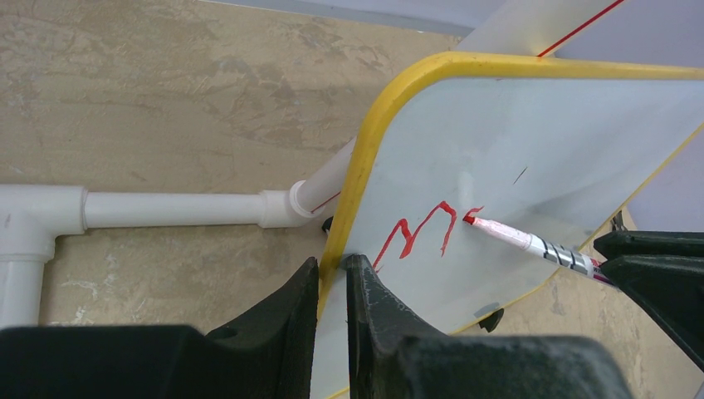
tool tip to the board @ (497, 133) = 8.2 cm.
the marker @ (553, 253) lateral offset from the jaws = Right 10.7 cm.
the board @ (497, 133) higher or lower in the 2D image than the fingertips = Higher.
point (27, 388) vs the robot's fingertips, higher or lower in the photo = Lower.
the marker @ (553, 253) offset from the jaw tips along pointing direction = 1.9 cm.
